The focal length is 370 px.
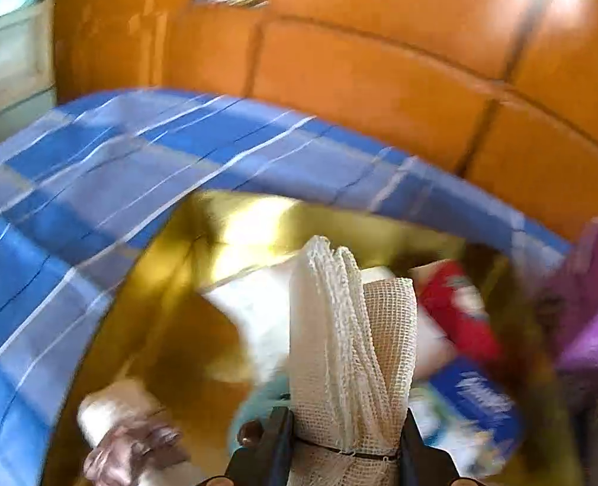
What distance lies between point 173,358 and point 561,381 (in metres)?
0.277

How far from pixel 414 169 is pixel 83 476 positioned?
495mm

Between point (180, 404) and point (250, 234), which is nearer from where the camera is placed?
point (180, 404)

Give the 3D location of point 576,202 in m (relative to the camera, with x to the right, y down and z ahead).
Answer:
(0.410, -0.086, 0.432)

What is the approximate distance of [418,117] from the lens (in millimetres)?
510

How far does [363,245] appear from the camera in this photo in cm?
30.5

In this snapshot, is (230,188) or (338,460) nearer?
(338,460)

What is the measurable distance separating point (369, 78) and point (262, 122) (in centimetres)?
17.4

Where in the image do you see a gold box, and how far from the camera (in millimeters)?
[154,334], 234 millimeters

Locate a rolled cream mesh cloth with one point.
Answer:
(352, 358)

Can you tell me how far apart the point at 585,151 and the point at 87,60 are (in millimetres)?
1702

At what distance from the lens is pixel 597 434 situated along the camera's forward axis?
0.572 ft

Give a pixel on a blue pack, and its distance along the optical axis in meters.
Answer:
(479, 405), 0.186 meters

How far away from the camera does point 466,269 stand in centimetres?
29.9

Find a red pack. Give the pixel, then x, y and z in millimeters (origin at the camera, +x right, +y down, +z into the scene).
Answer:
(456, 311), at (114, 47, 243)

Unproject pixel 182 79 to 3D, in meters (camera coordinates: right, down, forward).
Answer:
(-0.246, -0.352, 0.682)

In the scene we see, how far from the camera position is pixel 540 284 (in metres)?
0.343

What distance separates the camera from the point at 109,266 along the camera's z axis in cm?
27.5

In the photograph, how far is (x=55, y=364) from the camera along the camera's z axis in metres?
0.198

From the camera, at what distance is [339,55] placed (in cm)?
51.6

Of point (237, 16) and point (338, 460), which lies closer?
point (338, 460)

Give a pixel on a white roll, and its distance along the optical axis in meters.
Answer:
(130, 417), 0.135 meters
